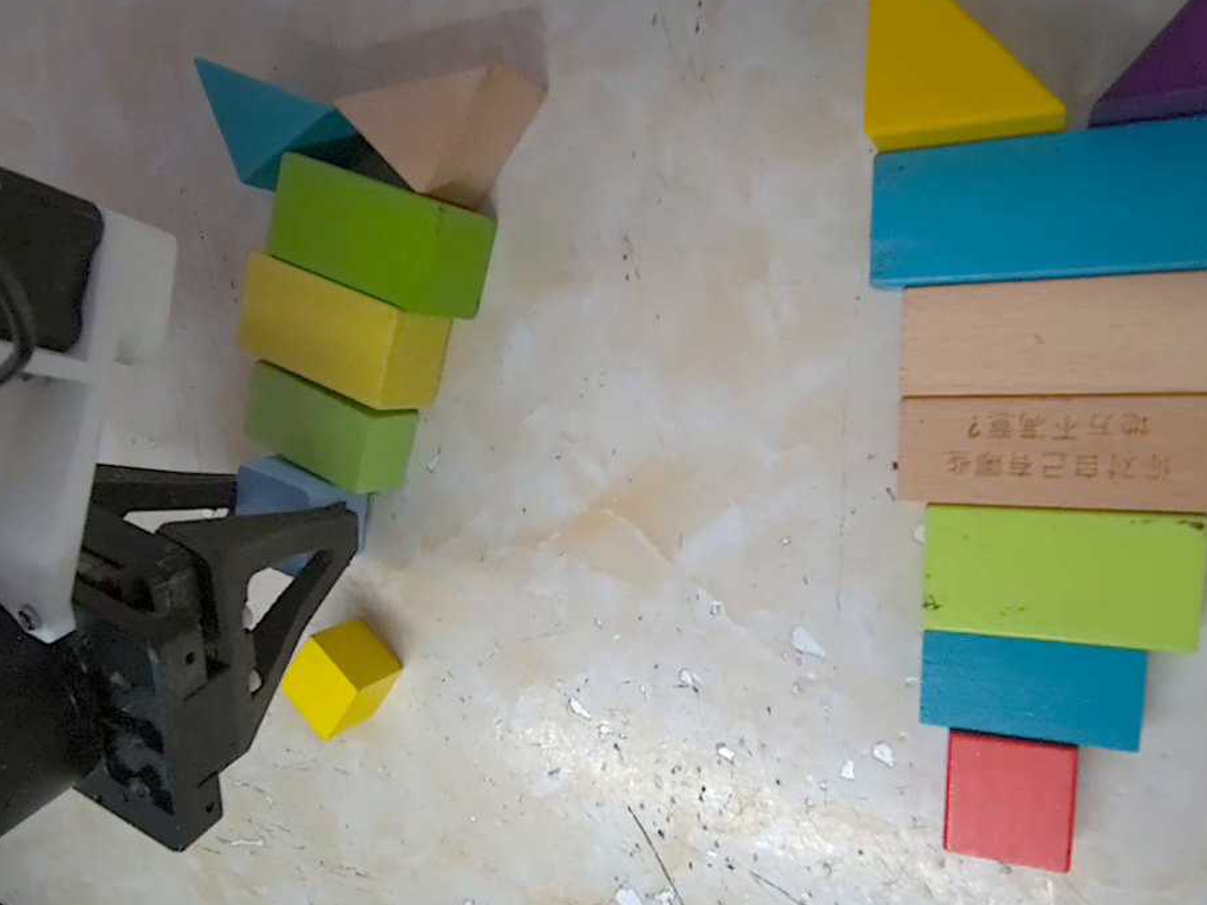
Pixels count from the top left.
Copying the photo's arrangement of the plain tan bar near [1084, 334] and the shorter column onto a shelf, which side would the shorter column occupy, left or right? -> left
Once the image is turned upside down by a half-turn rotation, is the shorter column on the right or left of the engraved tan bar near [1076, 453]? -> right
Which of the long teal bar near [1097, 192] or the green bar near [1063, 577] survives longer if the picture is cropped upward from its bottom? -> the long teal bar
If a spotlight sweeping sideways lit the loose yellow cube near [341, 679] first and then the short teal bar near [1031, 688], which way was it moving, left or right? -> right
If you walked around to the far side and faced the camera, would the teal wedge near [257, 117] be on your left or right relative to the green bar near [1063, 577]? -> right
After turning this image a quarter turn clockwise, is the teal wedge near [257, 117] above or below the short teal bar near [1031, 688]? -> above
